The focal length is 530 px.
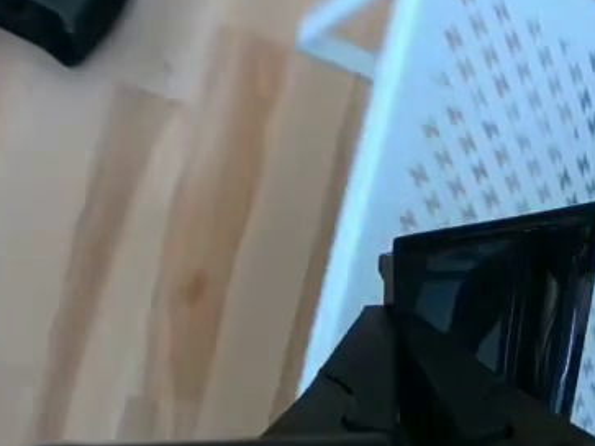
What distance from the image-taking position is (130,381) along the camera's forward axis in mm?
307

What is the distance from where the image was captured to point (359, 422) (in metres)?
0.061

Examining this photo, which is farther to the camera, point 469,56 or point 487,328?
point 469,56

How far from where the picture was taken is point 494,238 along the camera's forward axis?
128 mm

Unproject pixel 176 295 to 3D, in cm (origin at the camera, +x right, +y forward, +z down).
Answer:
(-6.8, 31.0, 4.2)

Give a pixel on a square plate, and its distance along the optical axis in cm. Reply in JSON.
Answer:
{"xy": [512, 310], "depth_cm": 13.3}

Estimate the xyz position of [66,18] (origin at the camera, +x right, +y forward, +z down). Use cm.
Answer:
(-10.7, 26.1, -9.5)

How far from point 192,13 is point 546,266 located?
23.9 cm

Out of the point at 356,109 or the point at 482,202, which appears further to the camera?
the point at 356,109

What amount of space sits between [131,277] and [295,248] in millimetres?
95

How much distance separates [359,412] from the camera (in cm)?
6.4

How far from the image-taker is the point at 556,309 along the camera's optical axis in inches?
5.38

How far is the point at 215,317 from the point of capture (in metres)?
0.319

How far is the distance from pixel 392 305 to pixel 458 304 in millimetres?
29

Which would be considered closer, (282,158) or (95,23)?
(95,23)

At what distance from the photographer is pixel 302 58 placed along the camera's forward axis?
0.319 metres

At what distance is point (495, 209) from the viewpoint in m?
0.190
